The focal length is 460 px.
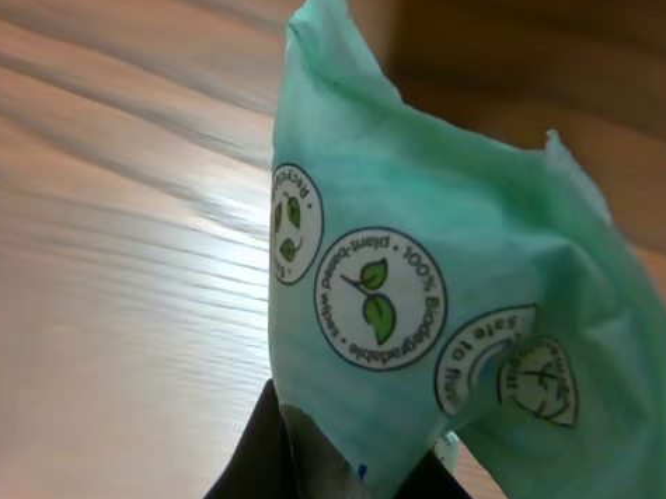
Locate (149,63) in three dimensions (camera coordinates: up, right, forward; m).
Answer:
(0.043, -0.043, 0.104)

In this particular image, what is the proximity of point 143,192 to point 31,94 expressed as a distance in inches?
1.40

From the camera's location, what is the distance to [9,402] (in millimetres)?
174

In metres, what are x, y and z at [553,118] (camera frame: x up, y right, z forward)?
(0.029, 0.049, 0.101)

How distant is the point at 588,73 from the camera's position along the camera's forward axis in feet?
0.316

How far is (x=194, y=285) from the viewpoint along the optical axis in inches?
5.32

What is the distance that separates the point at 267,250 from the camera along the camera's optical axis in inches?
4.97

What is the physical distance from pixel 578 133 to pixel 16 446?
23.5 centimetres

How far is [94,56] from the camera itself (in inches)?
4.12

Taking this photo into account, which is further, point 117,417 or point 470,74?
point 117,417

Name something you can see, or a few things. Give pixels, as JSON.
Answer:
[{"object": "soft green packet", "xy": [436, 278]}]

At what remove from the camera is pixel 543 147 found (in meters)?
0.105

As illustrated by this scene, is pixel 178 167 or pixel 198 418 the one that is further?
pixel 198 418

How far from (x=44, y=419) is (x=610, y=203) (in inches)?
8.21

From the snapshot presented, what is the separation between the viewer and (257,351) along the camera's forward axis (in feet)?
0.477

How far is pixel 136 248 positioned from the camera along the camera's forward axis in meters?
0.131

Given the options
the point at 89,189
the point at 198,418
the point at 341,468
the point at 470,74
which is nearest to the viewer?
the point at 341,468

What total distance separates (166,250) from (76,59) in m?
0.053
